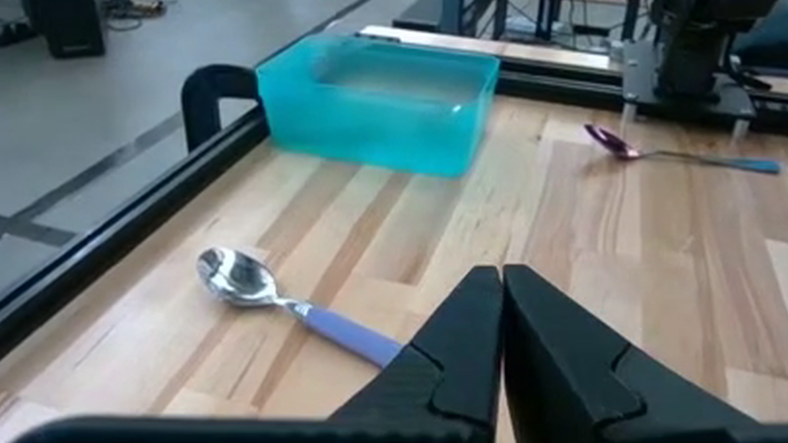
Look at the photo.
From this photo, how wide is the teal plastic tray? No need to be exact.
19 cm
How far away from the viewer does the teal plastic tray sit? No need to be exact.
50 cm
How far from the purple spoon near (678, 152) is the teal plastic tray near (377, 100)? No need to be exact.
28 cm
